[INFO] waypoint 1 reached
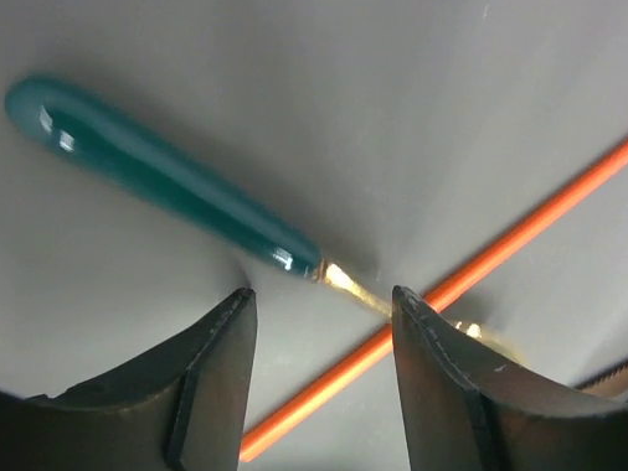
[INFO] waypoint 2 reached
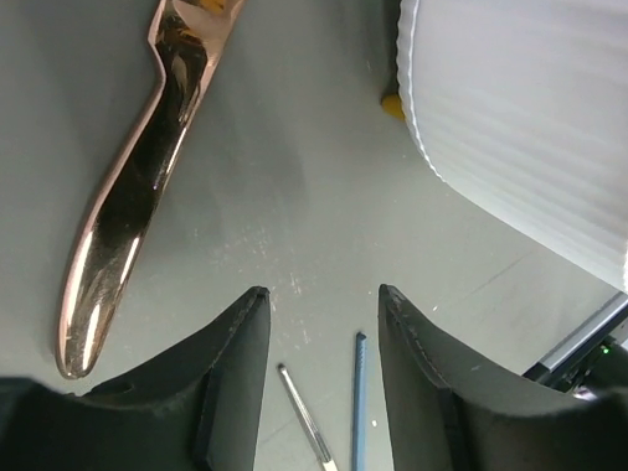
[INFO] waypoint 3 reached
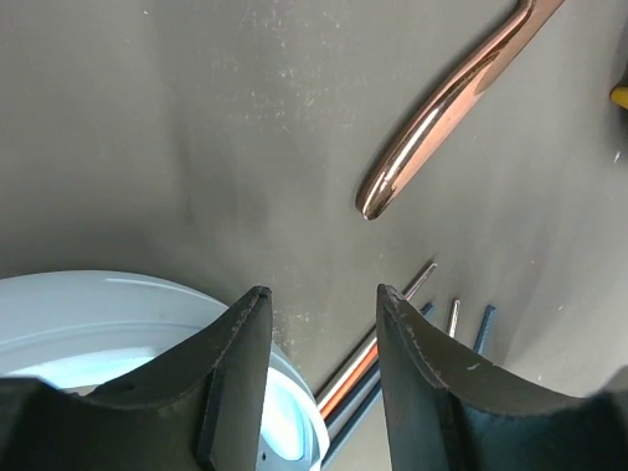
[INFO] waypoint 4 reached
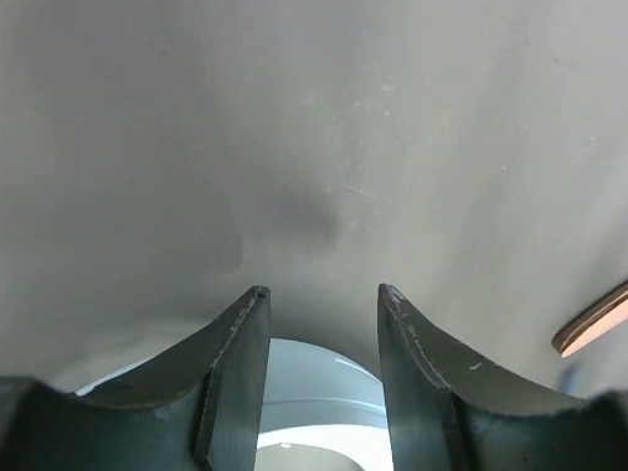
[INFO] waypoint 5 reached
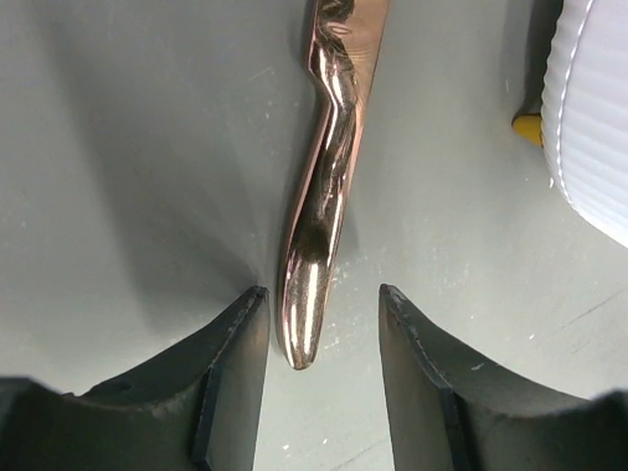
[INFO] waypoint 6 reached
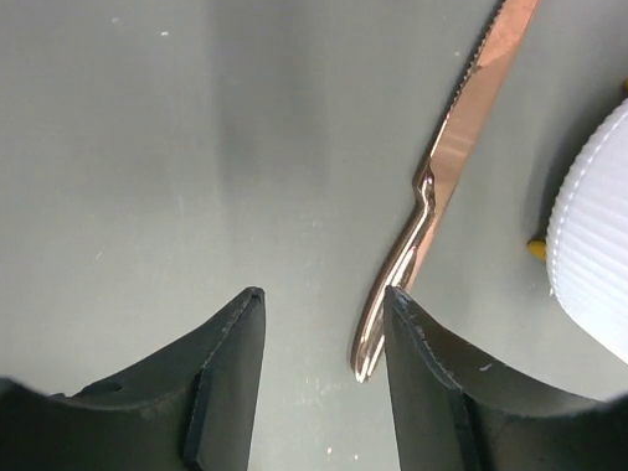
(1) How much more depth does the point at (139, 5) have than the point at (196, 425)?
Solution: about 7.2 cm
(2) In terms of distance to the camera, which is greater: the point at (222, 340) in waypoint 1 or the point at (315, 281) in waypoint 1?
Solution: the point at (315, 281) in waypoint 1
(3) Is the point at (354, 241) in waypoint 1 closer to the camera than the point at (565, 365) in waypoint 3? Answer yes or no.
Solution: yes
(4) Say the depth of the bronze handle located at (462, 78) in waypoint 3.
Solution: about 17.6 cm
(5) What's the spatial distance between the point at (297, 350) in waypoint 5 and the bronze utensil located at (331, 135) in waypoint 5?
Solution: about 7.6 cm
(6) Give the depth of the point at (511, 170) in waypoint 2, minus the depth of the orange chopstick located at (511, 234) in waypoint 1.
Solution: -3.6 cm
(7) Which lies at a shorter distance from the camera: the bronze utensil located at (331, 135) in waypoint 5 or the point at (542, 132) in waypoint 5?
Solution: the bronze utensil located at (331, 135) in waypoint 5
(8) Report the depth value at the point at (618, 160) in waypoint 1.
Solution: about 15.3 cm
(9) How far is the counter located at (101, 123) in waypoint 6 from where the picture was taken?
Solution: about 15.9 cm
